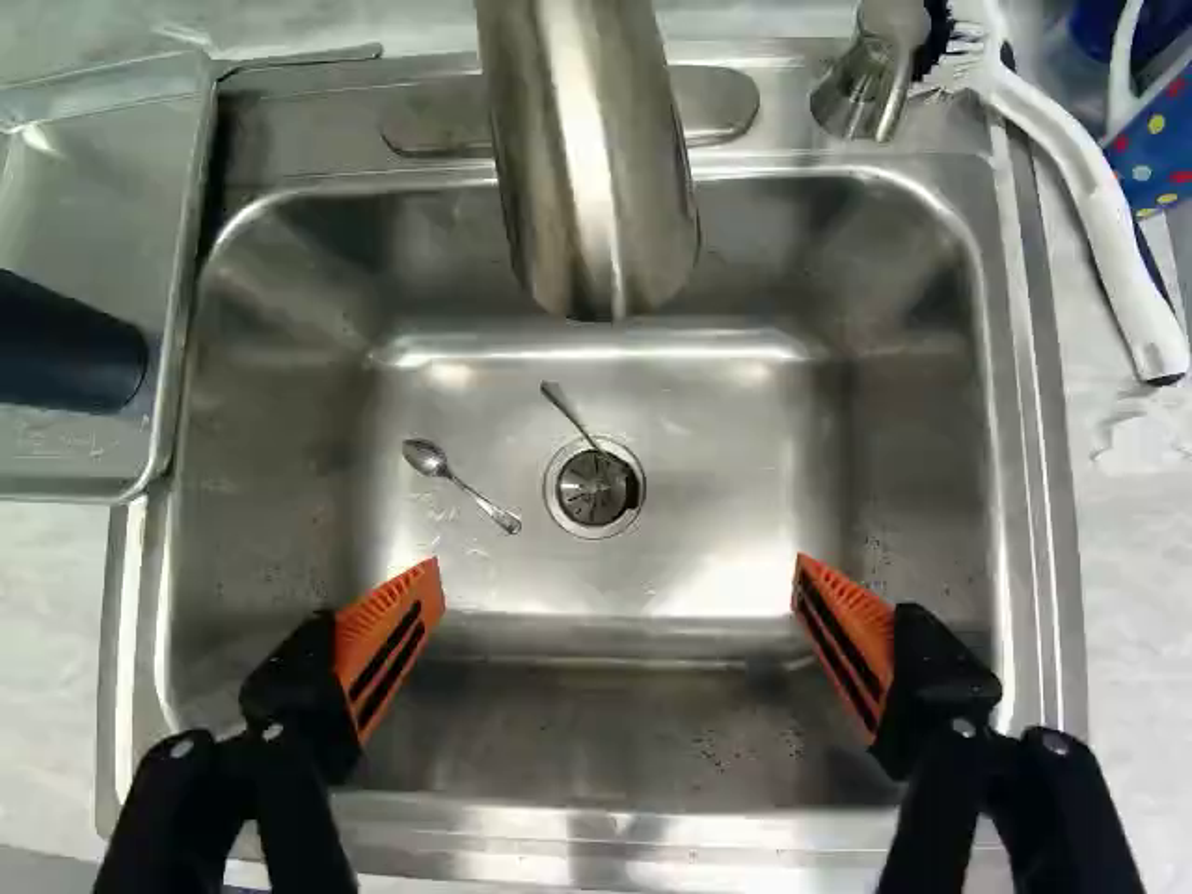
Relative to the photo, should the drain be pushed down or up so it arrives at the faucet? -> Up.
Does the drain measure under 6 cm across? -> No.
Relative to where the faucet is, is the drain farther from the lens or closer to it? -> Farther.
